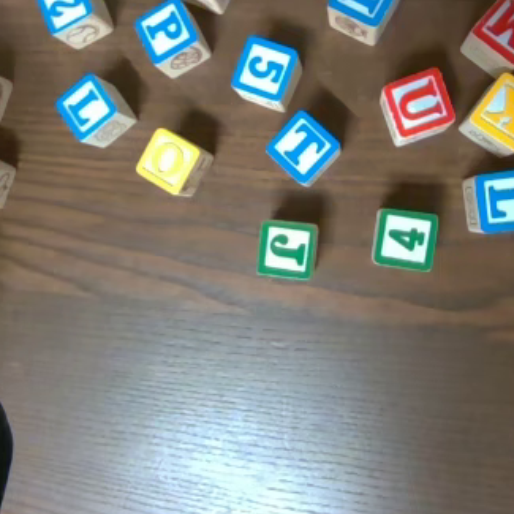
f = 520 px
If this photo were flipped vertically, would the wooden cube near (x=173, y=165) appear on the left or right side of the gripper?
left
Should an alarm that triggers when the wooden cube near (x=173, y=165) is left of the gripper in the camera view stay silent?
no
